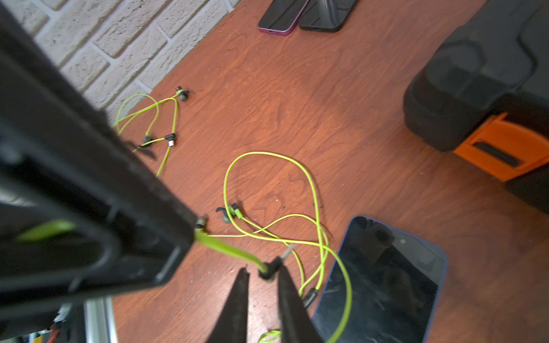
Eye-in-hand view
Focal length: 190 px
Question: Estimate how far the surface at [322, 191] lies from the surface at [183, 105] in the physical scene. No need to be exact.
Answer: 28 cm or so.

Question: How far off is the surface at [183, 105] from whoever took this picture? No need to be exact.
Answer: It's 33 cm away.

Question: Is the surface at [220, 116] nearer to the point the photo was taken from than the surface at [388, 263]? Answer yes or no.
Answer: no

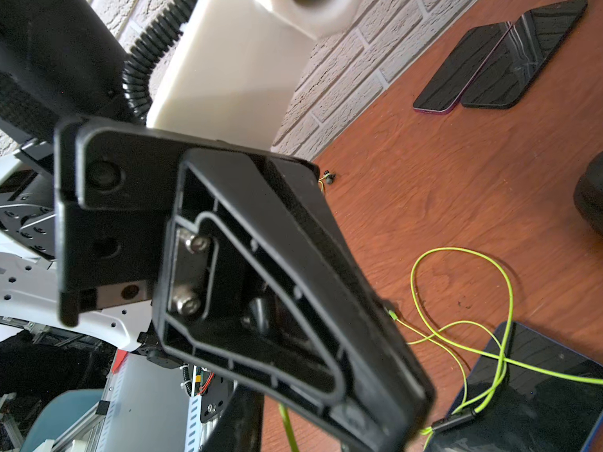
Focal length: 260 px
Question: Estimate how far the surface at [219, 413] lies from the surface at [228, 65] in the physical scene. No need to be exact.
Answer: 45 cm or so.

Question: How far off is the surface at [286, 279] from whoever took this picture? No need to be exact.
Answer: It's 7 cm away.

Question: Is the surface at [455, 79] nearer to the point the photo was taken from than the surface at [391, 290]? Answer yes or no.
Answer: no

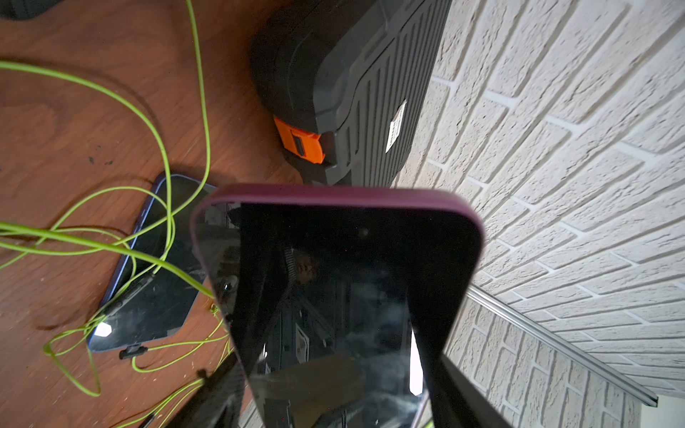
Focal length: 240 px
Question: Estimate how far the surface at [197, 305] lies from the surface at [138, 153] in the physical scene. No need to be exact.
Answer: 19 cm or so.

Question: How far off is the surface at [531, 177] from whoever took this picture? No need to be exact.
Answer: It's 44 cm away.

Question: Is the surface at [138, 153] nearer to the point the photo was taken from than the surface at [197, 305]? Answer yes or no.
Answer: yes

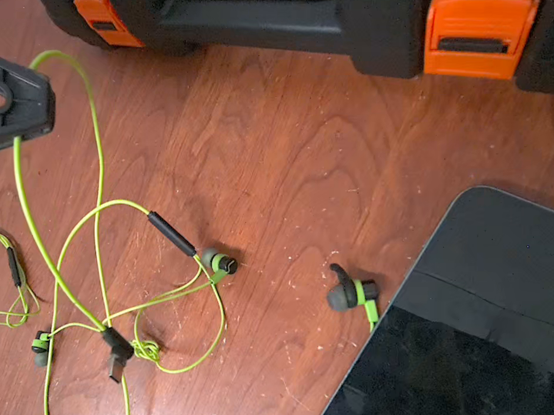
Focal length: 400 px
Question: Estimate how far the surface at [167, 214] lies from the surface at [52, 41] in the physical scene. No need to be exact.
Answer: 23 cm or so.

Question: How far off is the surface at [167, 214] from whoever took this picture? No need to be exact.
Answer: It's 27 cm away.

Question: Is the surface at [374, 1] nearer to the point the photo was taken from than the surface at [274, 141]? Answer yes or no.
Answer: yes

